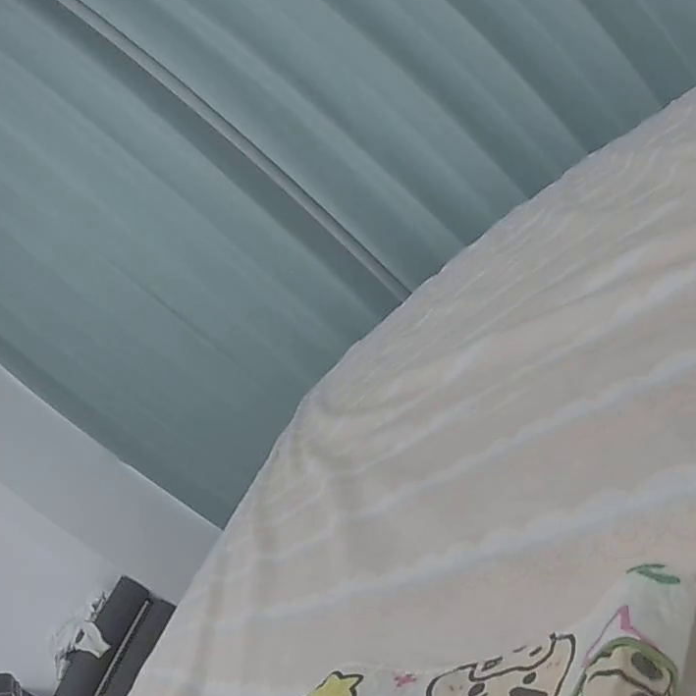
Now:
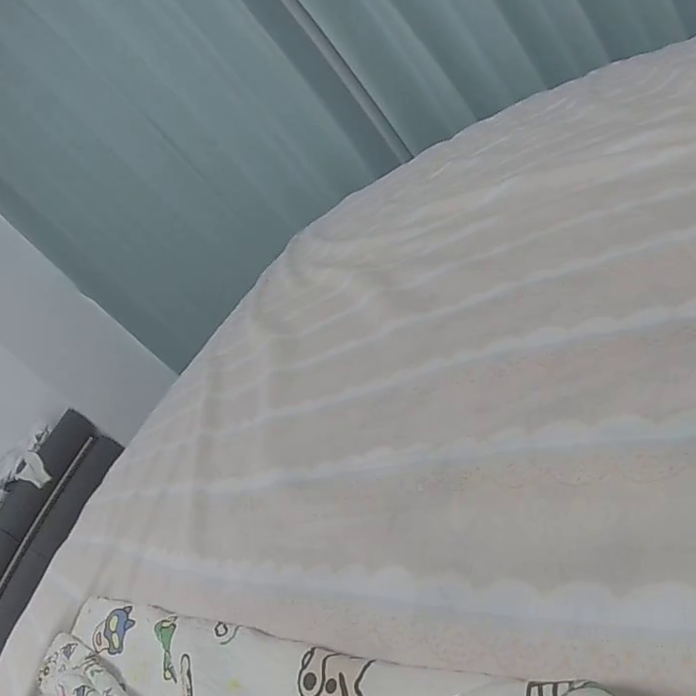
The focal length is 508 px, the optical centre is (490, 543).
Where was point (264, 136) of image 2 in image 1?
[264, 297]
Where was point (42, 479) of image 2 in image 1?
[101, 648]
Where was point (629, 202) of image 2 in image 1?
[619, 386]
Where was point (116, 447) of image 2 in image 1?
[169, 607]
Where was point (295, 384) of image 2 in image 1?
[261, 648]
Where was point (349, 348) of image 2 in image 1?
[308, 609]
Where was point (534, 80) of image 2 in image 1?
[516, 193]
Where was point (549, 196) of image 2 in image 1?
[521, 369]
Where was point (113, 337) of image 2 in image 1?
[158, 502]
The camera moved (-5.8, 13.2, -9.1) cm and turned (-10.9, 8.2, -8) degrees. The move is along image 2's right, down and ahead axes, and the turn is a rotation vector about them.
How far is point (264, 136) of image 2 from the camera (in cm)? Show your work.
In image 1: (264, 297)
Lens distortion: too large to triangulate
Depth ≈ 115.4 cm
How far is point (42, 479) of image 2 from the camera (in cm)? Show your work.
In image 1: (101, 648)
Lens distortion: too large to triangulate
Depth ≈ 165.1 cm
